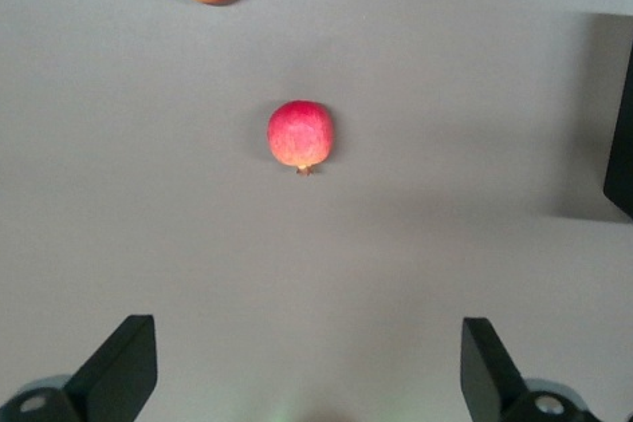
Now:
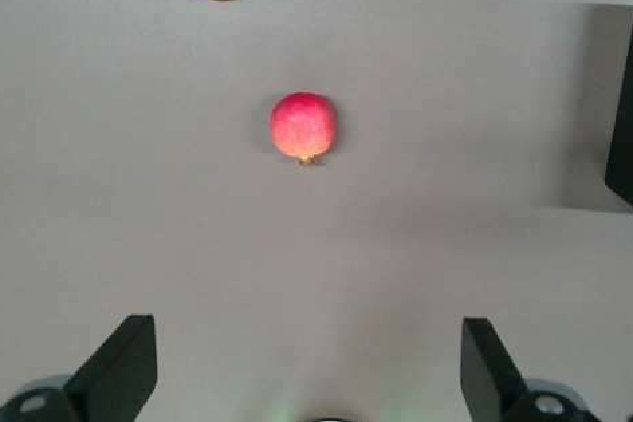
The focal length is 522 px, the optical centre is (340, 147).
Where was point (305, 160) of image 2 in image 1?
[302, 169]
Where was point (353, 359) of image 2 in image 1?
[349, 367]
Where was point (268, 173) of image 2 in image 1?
[265, 181]
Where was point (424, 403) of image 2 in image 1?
[420, 411]
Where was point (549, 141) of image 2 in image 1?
[548, 150]
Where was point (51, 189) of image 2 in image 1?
[43, 195]
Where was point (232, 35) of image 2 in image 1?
[229, 41]
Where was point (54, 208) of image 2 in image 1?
[46, 214]
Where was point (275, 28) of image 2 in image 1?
[273, 34]
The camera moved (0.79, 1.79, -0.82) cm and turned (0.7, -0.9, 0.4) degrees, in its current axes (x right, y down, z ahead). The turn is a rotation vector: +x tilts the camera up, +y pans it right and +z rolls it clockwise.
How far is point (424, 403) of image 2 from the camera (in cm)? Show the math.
In image 1: (420, 411)
Lens distortion: small
With the camera's turn undone = (420, 411) rotated by (-0.7, 0.9, -0.4) degrees = (431, 419)
Shift in y = 419 - 403 = 16 px
Pixels from centre = 419 - 147 = 272 px
Depth = (focal length · move down - pixels from centre · move ahead) / shift = (522 · 1.79 - 272 · (-0.82)) / 16 = (934.38 - (-223.04)) / 16 = 1157.42 / 16 = 72.3 cm
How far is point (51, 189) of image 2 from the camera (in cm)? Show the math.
In image 1: (43, 195)
Lens distortion: small
With the camera's turn undone = (43, 195) rotated by (-0.7, 0.9, -0.4) degrees = (54, 203)
Shift in y = 203 - 189 = 14 px
Pixels from centre = 203 - 147 = 56 px
Depth = (focal length · move down - pixels from centre · move ahead) / shift = (522 · 1.79 - 56 · (-0.82)) / 14 = (934.38 - (-45.92)) / 14 = 980.3 / 14 = 70.0 cm
